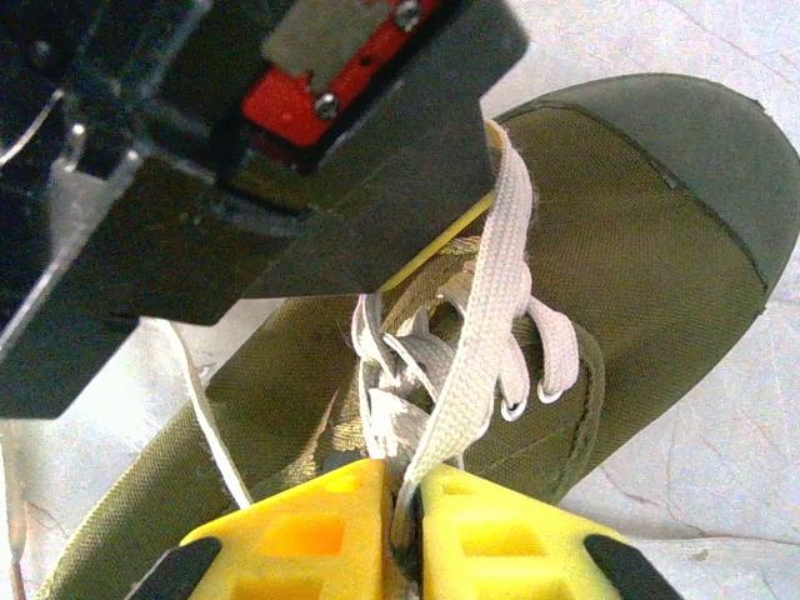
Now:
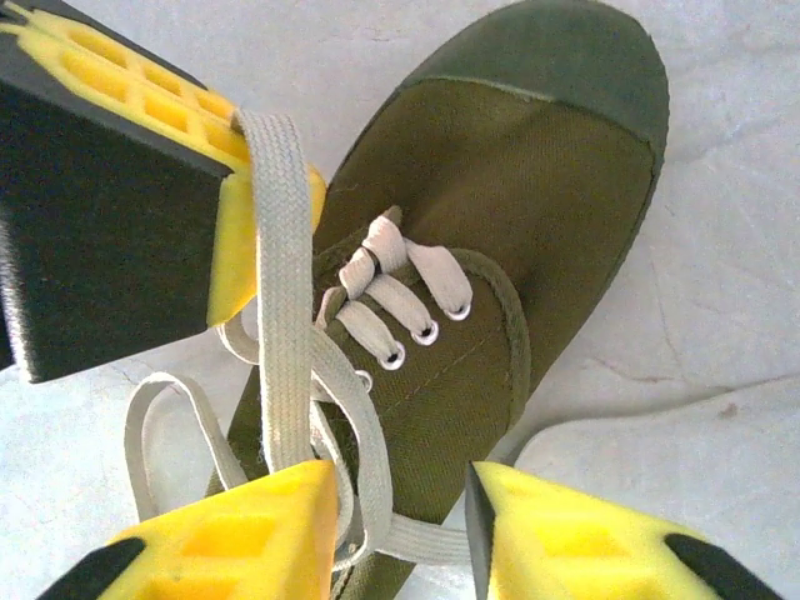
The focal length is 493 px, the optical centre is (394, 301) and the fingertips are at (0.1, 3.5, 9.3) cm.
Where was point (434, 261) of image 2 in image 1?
[557, 332]
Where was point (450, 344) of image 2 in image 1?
[529, 426]
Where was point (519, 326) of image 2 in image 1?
[591, 429]
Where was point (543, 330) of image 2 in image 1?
[604, 439]
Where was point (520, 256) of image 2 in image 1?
[620, 360]
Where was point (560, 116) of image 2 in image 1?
[692, 216]
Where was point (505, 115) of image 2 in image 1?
[641, 189]
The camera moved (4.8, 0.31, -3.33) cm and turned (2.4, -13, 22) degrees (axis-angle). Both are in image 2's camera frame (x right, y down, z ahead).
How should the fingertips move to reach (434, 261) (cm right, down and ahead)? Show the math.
In image 1: (557, 332)
Lens distortion: small
Without the rotation = (557, 332) rotated by (-2.4, 13, -22) degrees = (695, 263)
Disparity in x = 695 - 434 = 261 px
Pixels from centre = 695 - 394 = 301 px
Depth = (focal length * move right - pixels from centre * move ahead) / disparity = (493 * 4.8 - 301 * (-3.33)) / 261 = (2366.4 - (-1002.33)) / 261 = 3368.73 / 261 = 12.9 cm
Right of the camera = (x - centre x) * depth / focal length = (434 - 394) * 12.9 / 493 = 1.0 cm
Down from the camera = (y - centre y) * depth / focal length = (261 - 301) * 12.9 / 493 = -1.0 cm
Offset = (right, down, depth) - fingertips = (1.0, -1.0, 12.9) - (0.1, 3.5, 9.3) = (0.9, -4.5, 3.6) cm
If I closed now, would that point be between the fingertips? no
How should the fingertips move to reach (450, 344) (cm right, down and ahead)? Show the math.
In image 1: (529, 426)
Lens distortion: small
Without the rotation = (529, 426) rotated by (-2.4, 13, -22) degrees = (707, 372)
Disparity in x = 707 - 450 = 257 px
Pixels from centre = 707 - 394 = 313 px
Depth = (focal length * move right - pixels from centre * move ahead) / disparity = (493 * 4.8 - 313 * (-3.33)) / 257 = (2366.4 - (-1042.29)) / 257 = 3408.69 / 257 = 13.3 cm
Right of the camera = (x - centre x) * depth / focal length = (450 - 394) * 13.3 / 493 = 1.5 cm
Down from the camera = (y - centre y) * depth / focal length = (344 - 301) * 13.3 / 493 = 1.2 cm
Offset = (right, down, depth) - fingertips = (1.5, 1.2, 13.3) - (0.1, 3.5, 9.3) = (1.4, -2.3, 4.0) cm
If I closed now, would that point be between the fingertips? no
